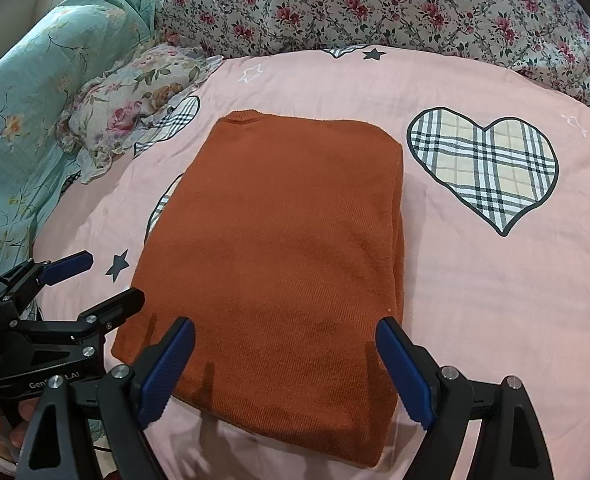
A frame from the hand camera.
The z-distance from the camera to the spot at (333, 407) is 12.1 cm.
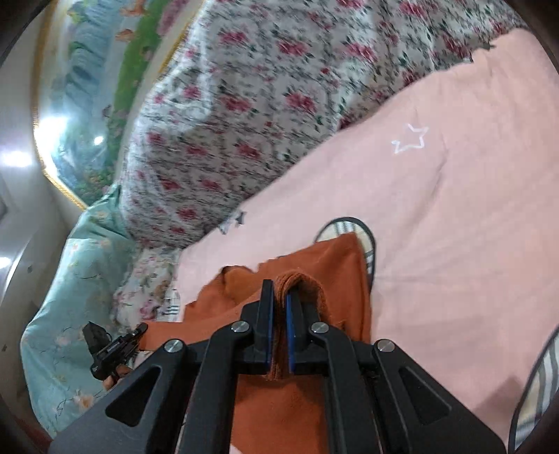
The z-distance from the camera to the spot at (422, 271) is 14.6 cm.
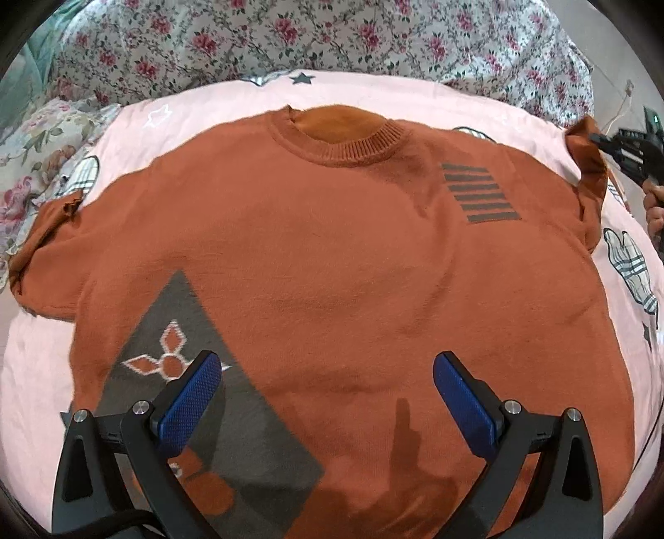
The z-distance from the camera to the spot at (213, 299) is 15.8 cm.
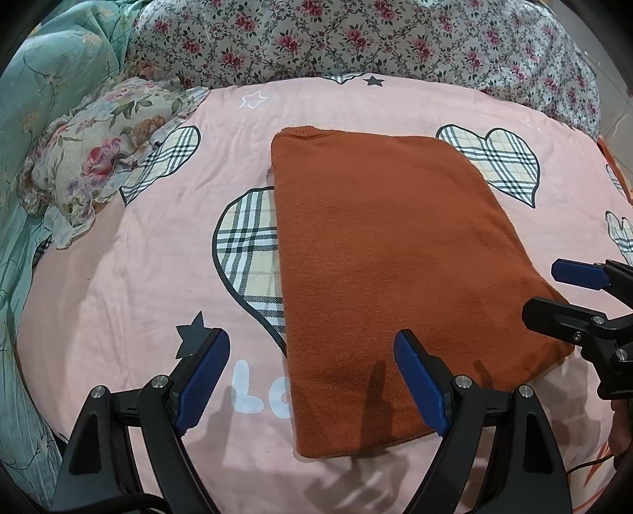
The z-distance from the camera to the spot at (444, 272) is 16.1 cm.
